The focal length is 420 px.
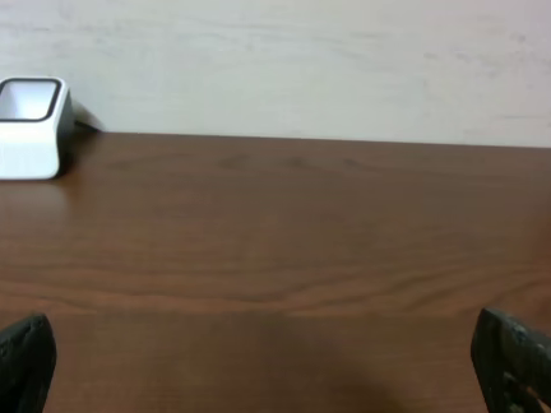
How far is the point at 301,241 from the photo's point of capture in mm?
405

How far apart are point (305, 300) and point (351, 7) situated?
37.9 centimetres

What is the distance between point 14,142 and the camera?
0.426 meters

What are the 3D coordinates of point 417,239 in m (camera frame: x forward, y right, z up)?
(0.424, 0.143, -0.033)

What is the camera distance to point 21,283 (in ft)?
1.069

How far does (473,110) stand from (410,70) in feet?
0.391

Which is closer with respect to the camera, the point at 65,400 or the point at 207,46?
the point at 65,400

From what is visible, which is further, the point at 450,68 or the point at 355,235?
the point at 450,68

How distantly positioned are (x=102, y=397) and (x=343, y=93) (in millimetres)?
472

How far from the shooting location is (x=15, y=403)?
8.4cm

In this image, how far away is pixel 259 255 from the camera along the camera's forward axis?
0.381m

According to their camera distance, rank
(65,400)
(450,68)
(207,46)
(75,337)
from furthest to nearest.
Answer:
(450,68)
(207,46)
(75,337)
(65,400)

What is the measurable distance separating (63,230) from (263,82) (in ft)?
1.047

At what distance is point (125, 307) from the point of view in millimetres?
315

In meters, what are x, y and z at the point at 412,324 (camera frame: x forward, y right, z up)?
(0.327, 0.106, -0.091)

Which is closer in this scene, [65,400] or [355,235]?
[65,400]

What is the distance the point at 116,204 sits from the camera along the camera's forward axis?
43.1 centimetres

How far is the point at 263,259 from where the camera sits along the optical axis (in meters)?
0.378

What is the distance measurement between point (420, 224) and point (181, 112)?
0.349 metres

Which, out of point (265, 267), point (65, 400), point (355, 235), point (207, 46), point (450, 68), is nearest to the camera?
point (65, 400)

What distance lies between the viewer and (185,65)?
541 mm

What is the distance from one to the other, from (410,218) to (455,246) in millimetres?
56

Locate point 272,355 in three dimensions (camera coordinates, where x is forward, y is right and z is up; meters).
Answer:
(0.292, -0.003, -0.104)
